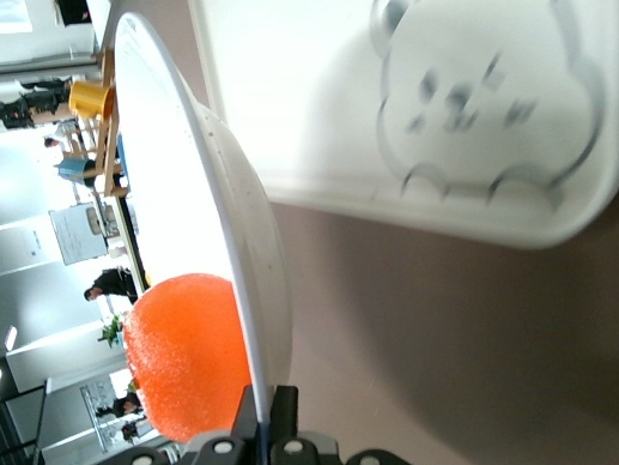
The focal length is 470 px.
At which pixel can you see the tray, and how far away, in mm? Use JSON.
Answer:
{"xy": [420, 90], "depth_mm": 211}

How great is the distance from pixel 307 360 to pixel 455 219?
0.263 m

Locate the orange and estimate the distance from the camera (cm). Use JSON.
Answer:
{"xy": [187, 351], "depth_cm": 17.2}

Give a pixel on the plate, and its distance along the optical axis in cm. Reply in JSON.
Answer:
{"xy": [231, 269], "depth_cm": 13.0}

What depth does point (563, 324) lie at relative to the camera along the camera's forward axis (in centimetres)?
17.6

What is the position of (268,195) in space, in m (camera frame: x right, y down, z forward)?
(-0.036, -0.032, 0.408)

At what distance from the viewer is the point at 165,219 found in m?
0.279

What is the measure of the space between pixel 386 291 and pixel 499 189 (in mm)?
114

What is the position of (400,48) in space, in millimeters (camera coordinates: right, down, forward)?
(42, -85, 216)

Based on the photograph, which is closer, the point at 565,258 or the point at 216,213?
the point at 216,213

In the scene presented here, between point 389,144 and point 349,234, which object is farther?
point 349,234

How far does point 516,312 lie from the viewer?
0.643 feet

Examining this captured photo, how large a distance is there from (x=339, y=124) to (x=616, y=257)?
0.167 metres

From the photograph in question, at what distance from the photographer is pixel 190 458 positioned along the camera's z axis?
0.383ft

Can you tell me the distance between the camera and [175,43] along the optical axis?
1.805 ft

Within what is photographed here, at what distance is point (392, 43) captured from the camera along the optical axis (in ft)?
0.725

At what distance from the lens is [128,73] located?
0.769 feet

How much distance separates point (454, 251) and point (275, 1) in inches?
8.03

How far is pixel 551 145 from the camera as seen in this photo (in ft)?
0.527

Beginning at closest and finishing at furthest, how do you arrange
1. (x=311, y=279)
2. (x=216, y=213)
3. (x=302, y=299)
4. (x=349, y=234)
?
(x=216, y=213) → (x=349, y=234) → (x=311, y=279) → (x=302, y=299)
